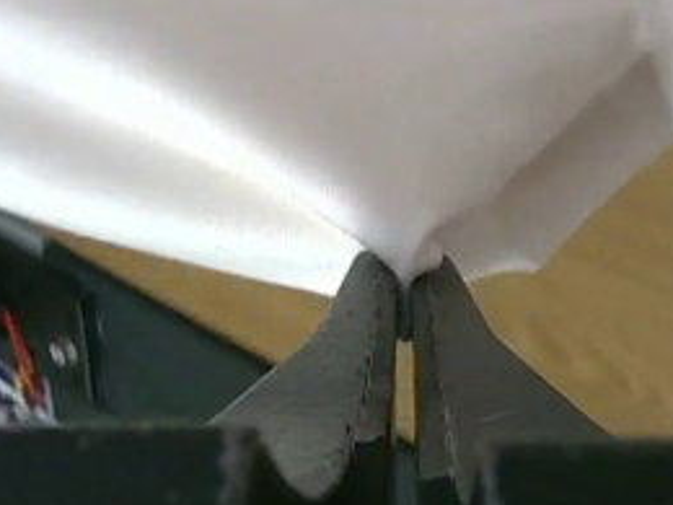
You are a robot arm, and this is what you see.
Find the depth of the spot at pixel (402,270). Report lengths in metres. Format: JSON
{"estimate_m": 0.142}
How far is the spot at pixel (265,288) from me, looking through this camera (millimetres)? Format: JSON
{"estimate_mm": 433}
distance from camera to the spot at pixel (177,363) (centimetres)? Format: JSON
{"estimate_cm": 48.8}
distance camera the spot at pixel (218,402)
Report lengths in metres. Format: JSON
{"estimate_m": 0.477}
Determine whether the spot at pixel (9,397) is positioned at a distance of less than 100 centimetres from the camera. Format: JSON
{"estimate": true}
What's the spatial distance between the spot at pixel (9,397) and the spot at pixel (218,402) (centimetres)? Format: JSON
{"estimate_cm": 20.3}
